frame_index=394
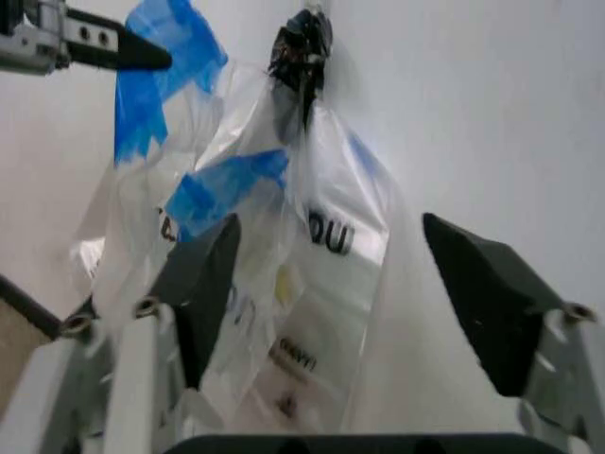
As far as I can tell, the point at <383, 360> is 17.6in from the camera.
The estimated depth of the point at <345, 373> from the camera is 15.6in.
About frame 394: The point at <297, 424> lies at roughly 17.3in from the camera.
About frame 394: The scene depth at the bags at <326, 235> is 15.5in.
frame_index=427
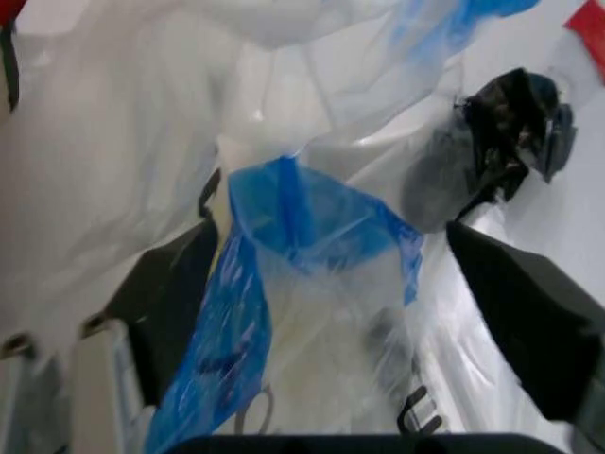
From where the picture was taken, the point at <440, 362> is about 9.1in away.
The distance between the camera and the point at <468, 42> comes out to 11.3in.
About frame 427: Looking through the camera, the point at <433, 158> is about 10.4in away.
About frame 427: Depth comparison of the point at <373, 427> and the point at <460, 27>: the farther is the point at <460, 27>.
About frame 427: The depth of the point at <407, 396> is 9.0in.
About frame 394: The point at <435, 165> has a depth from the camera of 15.0in.
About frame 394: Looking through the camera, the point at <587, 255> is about 13.4in away.
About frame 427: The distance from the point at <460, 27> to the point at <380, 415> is 10.8in.
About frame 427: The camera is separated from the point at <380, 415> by 9.2in.
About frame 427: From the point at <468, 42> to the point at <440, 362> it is 8.7in.
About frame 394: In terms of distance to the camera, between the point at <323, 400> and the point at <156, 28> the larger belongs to the point at <323, 400>.
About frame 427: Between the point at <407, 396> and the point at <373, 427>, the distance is 1.2in.
